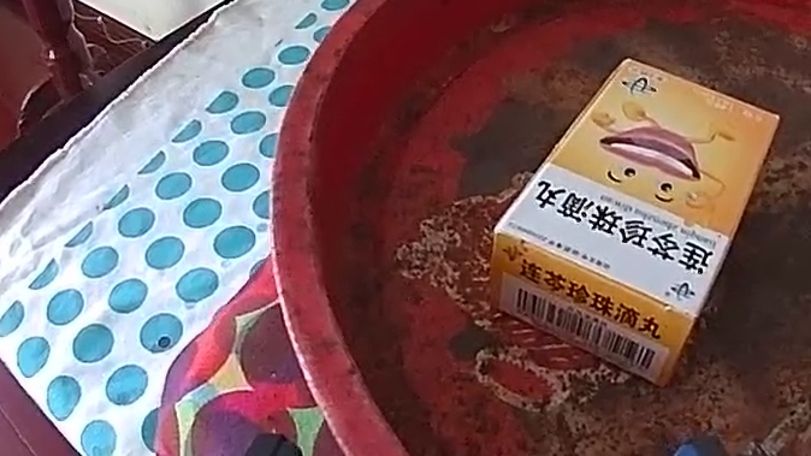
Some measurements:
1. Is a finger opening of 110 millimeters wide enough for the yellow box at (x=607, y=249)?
yes
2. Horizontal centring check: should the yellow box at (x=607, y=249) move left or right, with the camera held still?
left
